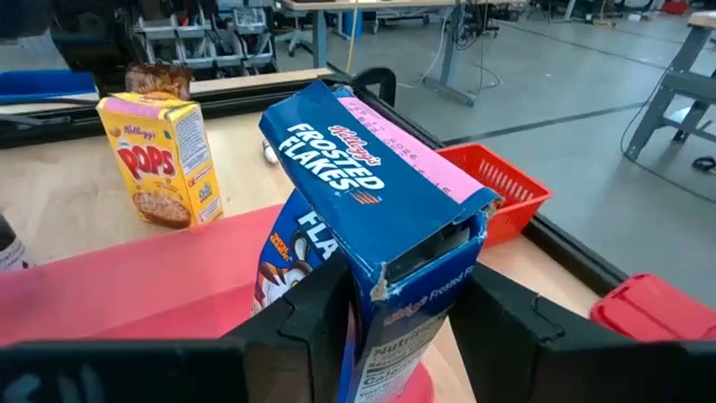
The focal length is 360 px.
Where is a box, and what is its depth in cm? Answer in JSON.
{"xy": [152, 124], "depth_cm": 29.4}
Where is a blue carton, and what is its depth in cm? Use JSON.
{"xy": [366, 212], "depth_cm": 8.2}
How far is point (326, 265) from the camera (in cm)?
9.2
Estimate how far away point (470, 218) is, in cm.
8.4
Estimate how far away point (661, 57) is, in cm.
408.6
